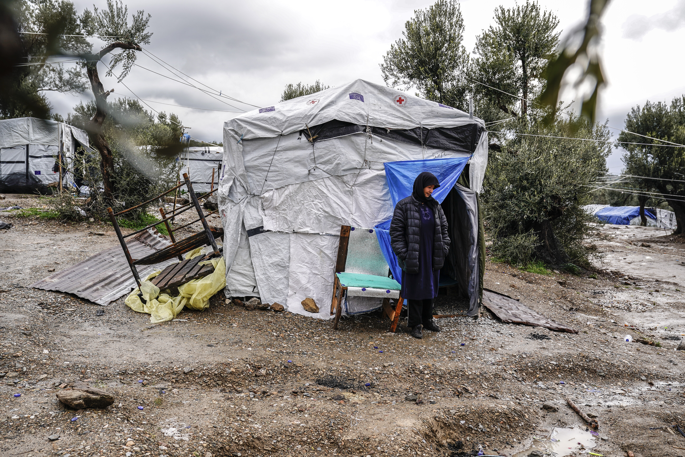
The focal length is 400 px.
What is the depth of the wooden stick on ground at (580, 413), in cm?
354.1
